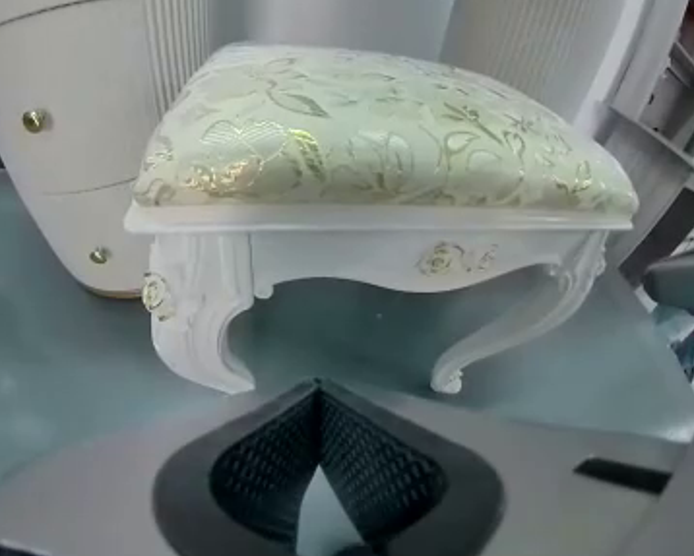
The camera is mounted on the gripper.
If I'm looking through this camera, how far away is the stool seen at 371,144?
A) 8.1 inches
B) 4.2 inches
B)
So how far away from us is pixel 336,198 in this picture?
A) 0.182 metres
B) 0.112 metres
B)
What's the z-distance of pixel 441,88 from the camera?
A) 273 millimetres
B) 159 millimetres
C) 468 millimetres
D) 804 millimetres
B)
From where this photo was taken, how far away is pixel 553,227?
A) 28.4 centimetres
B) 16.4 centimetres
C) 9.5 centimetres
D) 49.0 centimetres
B)
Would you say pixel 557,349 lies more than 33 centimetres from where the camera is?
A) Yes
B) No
A)
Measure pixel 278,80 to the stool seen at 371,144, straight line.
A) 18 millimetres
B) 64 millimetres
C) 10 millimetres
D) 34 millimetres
B)
